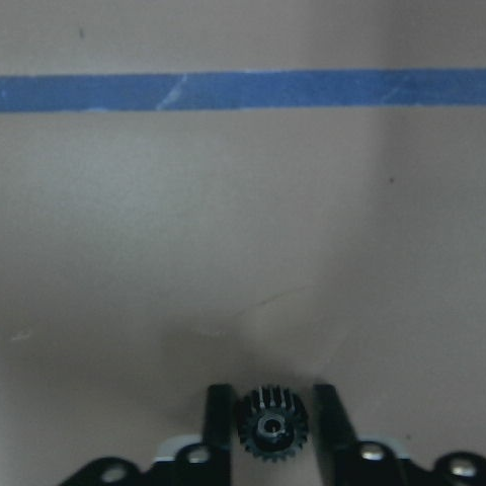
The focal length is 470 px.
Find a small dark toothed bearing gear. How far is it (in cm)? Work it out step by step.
Position in the image: (270, 414)
Edges: (272, 387), (272, 461)
Size in pixels = 461 - 387 = 74 px
Physical size ~ 2.2 cm
Distance = focal length * physical size / size in pixels = 470 * 2.2 / 74 = 14.0 cm
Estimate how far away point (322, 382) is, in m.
0.154
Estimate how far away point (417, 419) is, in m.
0.156
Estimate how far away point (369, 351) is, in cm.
15.1
